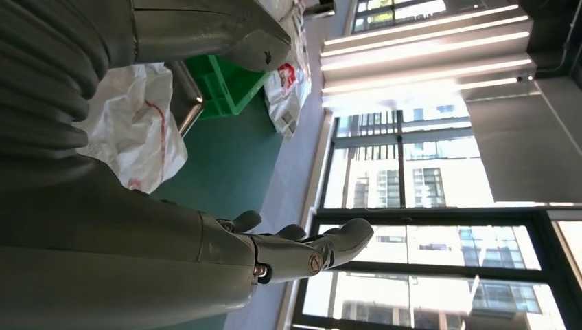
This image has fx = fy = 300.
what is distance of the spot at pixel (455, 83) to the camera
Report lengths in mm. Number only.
3174
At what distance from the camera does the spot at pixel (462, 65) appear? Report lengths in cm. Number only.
317.0
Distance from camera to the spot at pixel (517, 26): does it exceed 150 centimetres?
Yes
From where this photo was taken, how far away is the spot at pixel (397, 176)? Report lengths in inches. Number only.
125.8
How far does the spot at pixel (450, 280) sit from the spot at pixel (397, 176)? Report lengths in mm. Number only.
1185
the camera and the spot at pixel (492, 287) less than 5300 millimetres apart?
Yes
